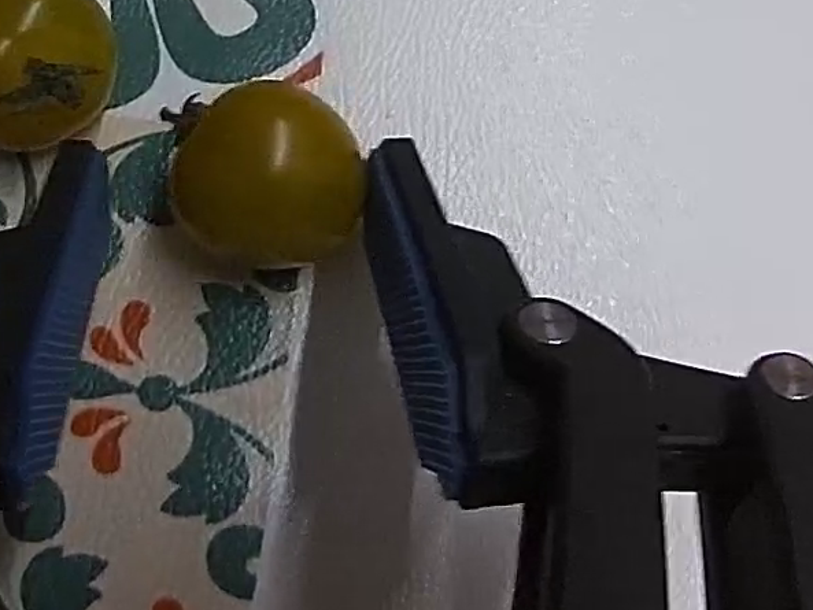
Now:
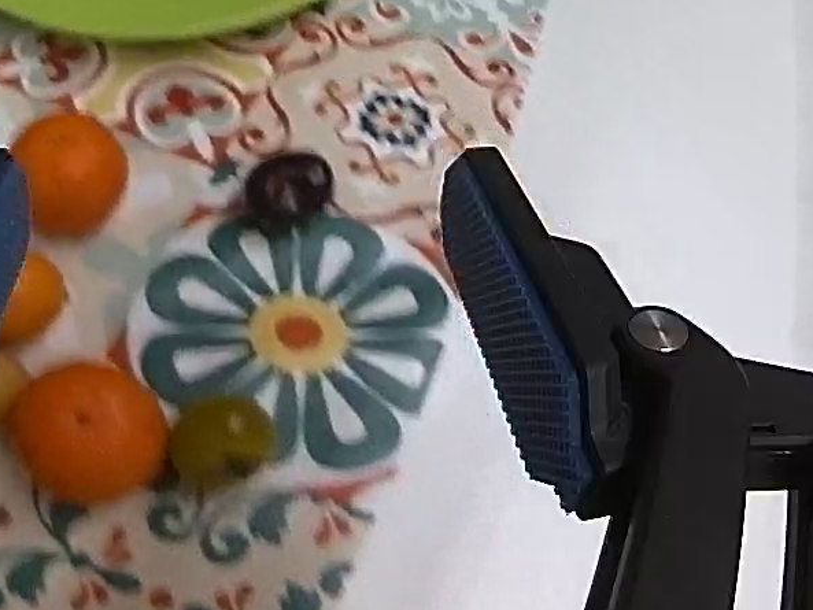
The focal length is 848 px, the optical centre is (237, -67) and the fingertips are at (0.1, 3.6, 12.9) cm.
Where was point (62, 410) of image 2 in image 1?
out of view
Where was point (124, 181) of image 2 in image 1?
out of view
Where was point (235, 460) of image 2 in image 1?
[51, 78]
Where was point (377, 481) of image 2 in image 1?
[294, 84]
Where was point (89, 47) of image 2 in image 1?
out of view
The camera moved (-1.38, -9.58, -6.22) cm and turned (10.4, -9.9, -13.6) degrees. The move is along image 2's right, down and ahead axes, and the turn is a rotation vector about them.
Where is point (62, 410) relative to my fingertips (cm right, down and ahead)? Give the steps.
Same point in image 1: out of view, so can't triangulate
Depth by eye ≈ 18.5 cm
Right of the camera ≈ -4.4 cm
Down from the camera ≈ 12.0 cm
From the fingertips = (right, down, depth) - fingertips = (-4.4, 12.0, 18.5) - (0.1, 3.6, 12.9) = (-4.5, 8.4, 5.6) cm
Between the fingers? no
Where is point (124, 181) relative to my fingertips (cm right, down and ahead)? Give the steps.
Same point in image 1: out of view, so can't triangulate
Depth by eye ≈ 25.7 cm
Right of the camera ≈ -3.6 cm
Down from the camera ≈ 7.8 cm
From the fingertips = (right, down, depth) - fingertips = (-3.6, 7.8, 25.7) - (0.1, 3.6, 12.9) = (-3.7, 4.2, 12.8) cm
Between the fingers? no
